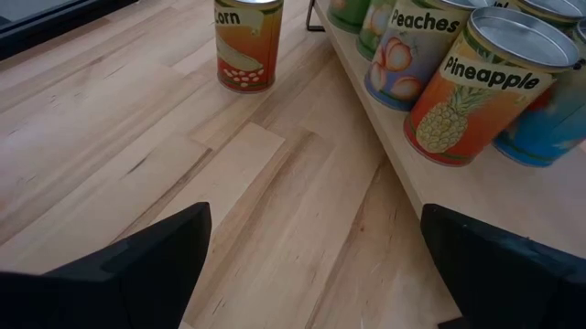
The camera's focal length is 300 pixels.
### Camera-to-Pineapple can seen at (x=511, y=53) range, in meters? Just the number.
0.172

### L/R offset to the Pineapple can seen at (x=511, y=53) from the tips, in meters?
0.117 right

